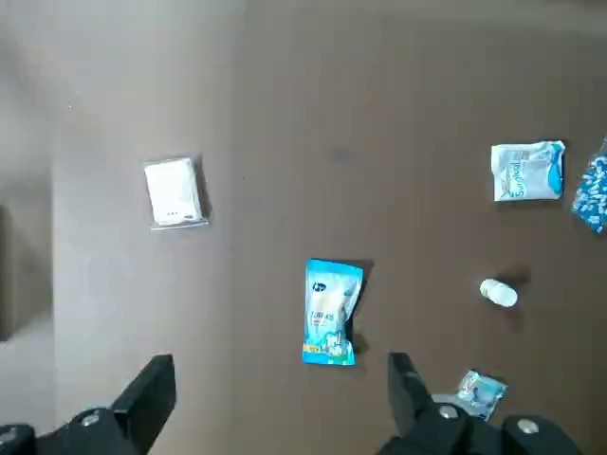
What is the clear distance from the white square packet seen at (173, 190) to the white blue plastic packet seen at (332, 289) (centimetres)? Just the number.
18

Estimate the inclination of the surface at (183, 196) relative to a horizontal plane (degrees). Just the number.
3

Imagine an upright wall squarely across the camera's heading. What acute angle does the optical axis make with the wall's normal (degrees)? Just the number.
84

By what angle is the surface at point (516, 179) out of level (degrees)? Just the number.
11

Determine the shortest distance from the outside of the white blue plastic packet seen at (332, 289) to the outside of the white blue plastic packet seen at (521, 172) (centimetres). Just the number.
24

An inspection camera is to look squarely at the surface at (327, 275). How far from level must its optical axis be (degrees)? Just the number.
79

